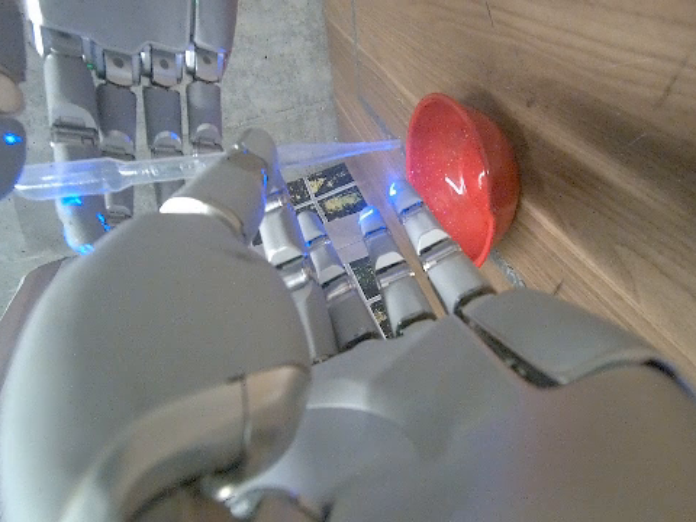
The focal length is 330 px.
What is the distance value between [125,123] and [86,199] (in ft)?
0.155

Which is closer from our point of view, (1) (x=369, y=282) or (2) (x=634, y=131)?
(2) (x=634, y=131)

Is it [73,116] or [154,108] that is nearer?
[73,116]

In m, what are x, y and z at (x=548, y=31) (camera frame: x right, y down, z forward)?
(0.138, -0.145, 0.223)

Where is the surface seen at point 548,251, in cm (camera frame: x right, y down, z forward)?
(17.4, -0.7, 27.6)

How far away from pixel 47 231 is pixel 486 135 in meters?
1.077

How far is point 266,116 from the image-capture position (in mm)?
859

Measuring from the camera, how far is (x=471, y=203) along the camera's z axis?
0.352 m

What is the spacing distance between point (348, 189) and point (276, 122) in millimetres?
250

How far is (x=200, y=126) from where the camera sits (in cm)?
18.9

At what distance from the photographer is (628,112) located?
0.617 ft

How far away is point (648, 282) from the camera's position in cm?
20.1

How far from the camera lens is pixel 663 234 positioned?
18.7 cm

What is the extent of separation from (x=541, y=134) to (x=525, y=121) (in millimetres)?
19

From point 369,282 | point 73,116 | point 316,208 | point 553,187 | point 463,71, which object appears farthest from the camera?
point 316,208

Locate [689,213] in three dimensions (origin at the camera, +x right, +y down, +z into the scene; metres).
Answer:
(0.185, -0.023, 0.172)

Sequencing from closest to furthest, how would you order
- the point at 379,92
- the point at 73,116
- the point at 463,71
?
the point at 73,116
the point at 463,71
the point at 379,92

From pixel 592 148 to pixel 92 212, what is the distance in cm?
29.4

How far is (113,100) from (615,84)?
28.1 centimetres

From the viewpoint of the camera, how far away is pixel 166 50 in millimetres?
174

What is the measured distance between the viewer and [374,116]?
0.610 meters

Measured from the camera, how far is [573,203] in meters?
0.241

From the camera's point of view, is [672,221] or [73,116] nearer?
[73,116]
